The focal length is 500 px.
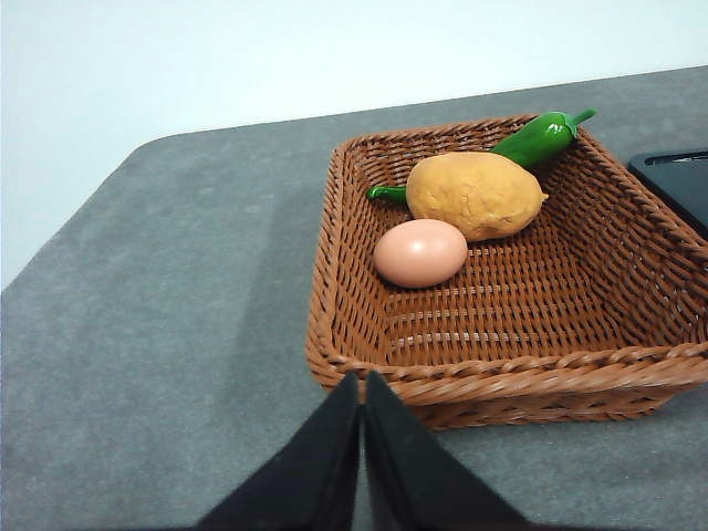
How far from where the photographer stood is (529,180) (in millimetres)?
340

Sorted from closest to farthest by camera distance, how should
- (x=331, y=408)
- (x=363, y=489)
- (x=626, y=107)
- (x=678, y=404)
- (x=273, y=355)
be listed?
(x=331, y=408)
(x=363, y=489)
(x=678, y=404)
(x=273, y=355)
(x=626, y=107)

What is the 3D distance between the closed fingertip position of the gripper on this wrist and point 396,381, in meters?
0.08

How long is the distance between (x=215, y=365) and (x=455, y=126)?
0.28 metres

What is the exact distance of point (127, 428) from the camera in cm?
27.4

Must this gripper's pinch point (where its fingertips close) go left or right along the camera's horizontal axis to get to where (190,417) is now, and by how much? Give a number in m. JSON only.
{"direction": "left", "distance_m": 0.094}

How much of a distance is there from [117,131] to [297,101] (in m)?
0.25

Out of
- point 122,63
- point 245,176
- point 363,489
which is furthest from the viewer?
point 122,63

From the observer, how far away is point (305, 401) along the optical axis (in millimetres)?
276

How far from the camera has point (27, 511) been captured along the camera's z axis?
23.7cm

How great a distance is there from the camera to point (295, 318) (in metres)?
0.34

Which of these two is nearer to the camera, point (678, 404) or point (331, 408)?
point (331, 408)

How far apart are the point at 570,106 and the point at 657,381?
523 millimetres

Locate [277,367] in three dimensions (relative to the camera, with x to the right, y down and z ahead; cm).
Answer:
(-5.1, 6.1, 29.9)

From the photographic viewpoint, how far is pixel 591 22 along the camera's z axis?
0.67 meters

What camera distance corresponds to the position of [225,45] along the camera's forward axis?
0.65m

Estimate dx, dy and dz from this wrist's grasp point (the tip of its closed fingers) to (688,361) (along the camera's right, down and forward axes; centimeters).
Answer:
(12.2, 0.6, 6.7)

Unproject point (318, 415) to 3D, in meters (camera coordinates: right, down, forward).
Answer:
(-0.009, 0.029, 0.099)

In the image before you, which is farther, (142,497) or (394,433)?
(142,497)

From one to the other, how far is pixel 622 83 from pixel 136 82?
0.65m

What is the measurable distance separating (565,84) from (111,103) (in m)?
0.62

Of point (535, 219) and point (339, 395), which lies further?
point (535, 219)

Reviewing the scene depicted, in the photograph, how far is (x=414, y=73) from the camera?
688mm

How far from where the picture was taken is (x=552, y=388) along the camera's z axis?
0.625 ft

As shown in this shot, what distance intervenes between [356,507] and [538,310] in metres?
0.15

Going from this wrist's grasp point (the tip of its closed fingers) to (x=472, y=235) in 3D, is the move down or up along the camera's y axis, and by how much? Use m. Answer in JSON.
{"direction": "up", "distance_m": 0.051}

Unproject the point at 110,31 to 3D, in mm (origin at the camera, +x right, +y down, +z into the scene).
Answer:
(-317, -295, 634)
